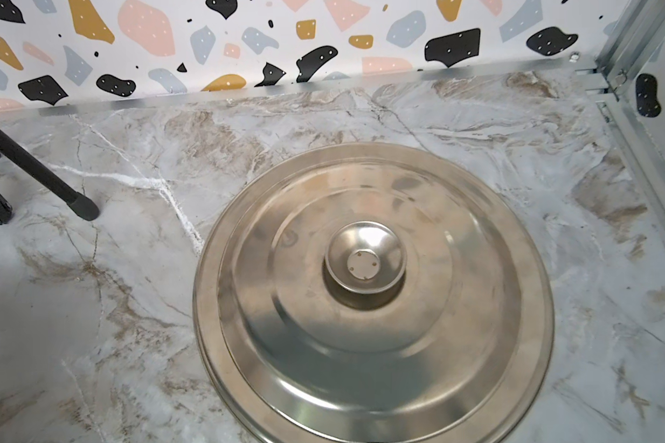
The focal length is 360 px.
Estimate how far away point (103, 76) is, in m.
0.44
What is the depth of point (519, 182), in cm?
30.5
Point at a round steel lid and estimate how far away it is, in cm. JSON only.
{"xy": [376, 310], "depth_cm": 25.4}
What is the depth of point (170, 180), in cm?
36.1
